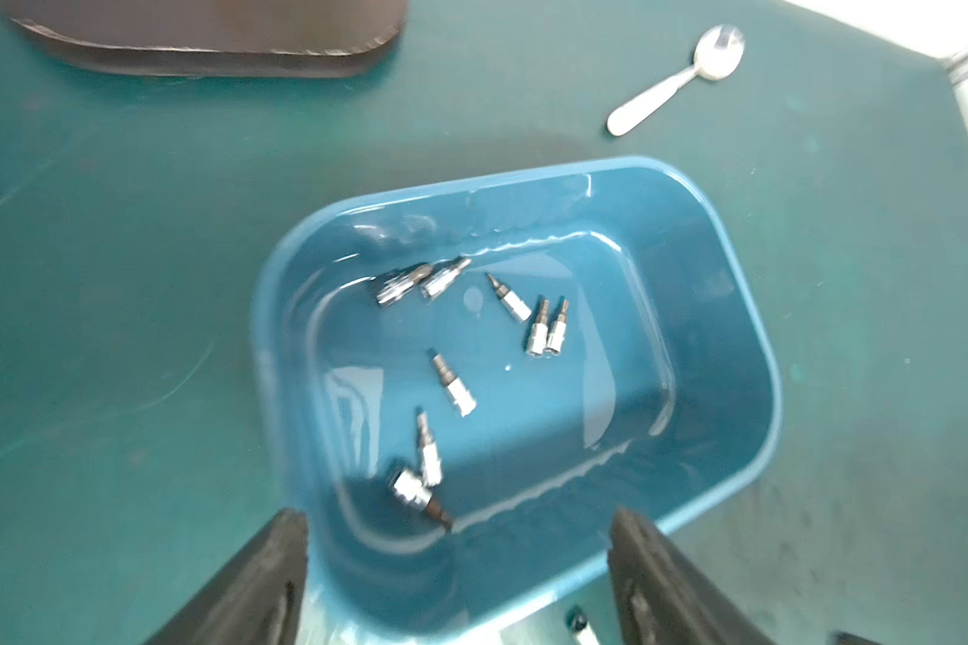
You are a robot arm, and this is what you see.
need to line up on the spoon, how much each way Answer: 23 centimeters right, 12 centimeters up.
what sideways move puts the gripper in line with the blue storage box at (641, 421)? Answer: 11 centimeters right.
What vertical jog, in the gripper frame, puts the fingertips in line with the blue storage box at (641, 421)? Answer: 9 centimeters down.
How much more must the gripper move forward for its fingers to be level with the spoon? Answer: 35 centimeters.
